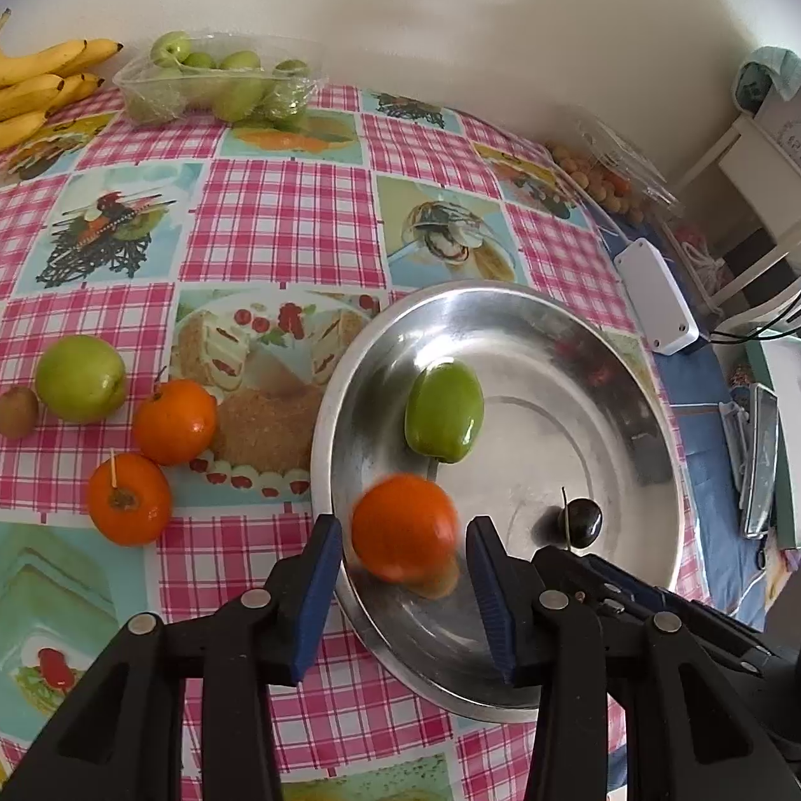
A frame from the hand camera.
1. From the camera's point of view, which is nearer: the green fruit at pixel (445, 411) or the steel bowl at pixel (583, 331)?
green fruit
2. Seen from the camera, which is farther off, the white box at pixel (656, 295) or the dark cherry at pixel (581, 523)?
white box
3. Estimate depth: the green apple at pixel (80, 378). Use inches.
4.7
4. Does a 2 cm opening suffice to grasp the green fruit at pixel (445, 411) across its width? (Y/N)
N
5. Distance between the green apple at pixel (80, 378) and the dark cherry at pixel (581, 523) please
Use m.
0.248
